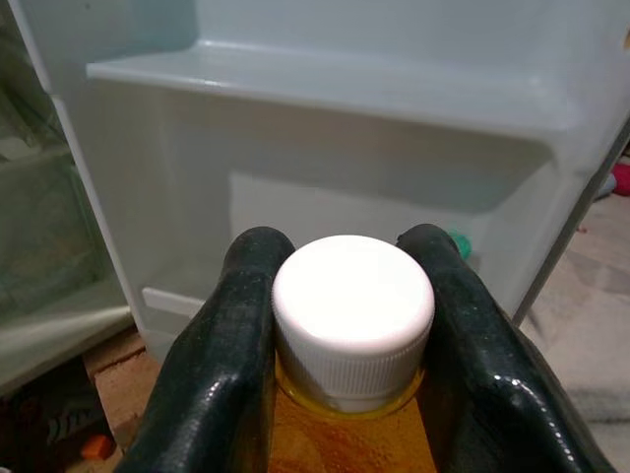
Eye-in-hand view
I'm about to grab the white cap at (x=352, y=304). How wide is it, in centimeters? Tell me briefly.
The width of the white cap at (x=352, y=304) is 2.5 cm.

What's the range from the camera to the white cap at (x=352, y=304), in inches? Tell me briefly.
The depth of the white cap at (x=352, y=304) is 2.6 in.

